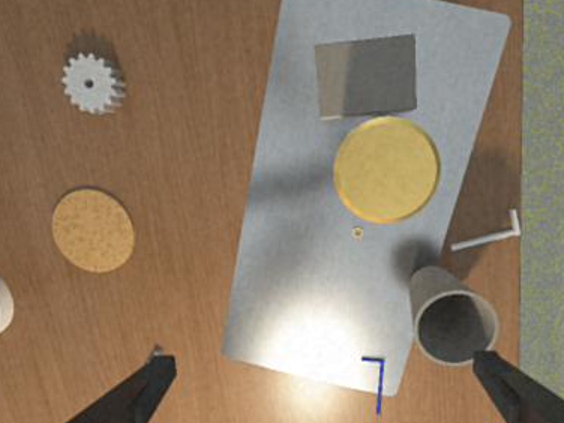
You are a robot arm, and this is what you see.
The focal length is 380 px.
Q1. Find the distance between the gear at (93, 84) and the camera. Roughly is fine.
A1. Depth: 38 centimetres.

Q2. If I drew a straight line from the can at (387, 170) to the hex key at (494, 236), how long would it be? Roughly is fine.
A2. About 17 centimetres.

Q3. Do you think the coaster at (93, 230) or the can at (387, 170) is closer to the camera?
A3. Looks like the can.

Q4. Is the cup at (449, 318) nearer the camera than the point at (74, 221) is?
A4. yes

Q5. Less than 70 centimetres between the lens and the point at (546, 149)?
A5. no

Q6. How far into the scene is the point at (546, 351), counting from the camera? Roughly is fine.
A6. I'd estimate 122 centimetres.

